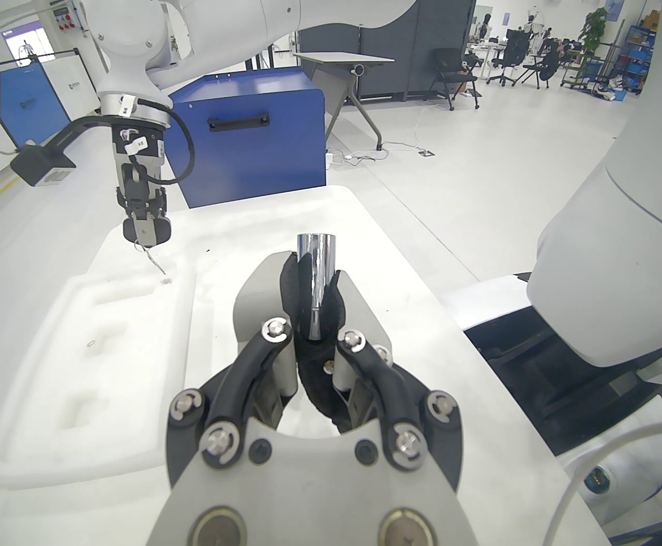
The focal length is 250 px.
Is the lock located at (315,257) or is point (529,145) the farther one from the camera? Point (529,145).
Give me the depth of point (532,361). 59.4 cm.
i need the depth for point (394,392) 7.1 cm.
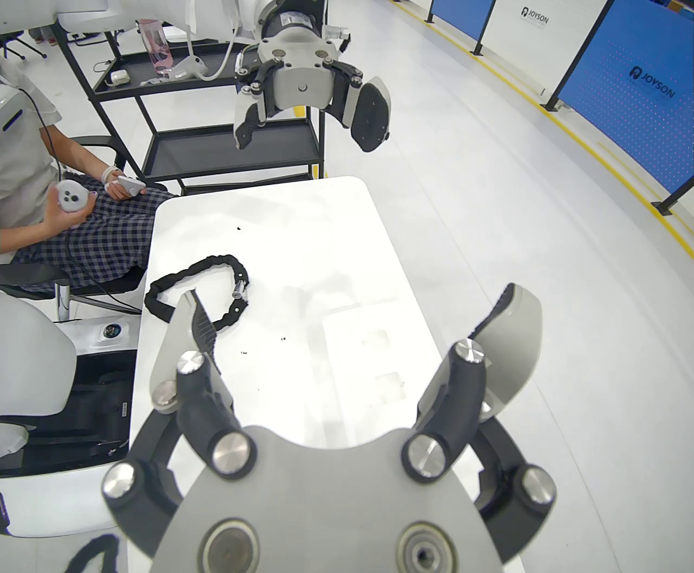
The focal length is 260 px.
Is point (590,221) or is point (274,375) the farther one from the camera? Point (590,221).
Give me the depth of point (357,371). 47.4 cm.
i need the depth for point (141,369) 48.5 cm.
